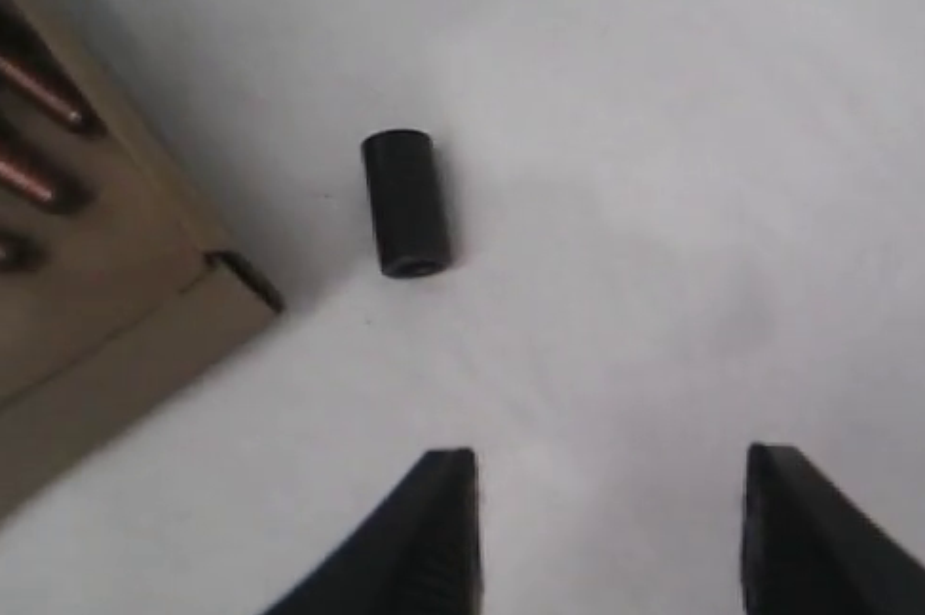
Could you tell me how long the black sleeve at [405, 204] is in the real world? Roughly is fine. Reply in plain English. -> Approximately 0.04 m.
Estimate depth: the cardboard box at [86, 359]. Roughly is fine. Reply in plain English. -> 0.20 m from the camera.
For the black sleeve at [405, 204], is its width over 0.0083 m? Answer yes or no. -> yes
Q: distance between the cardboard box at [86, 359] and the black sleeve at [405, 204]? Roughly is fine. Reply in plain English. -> 0.08 m
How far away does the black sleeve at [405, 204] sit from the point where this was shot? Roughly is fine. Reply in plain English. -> The depth is 0.25 m.
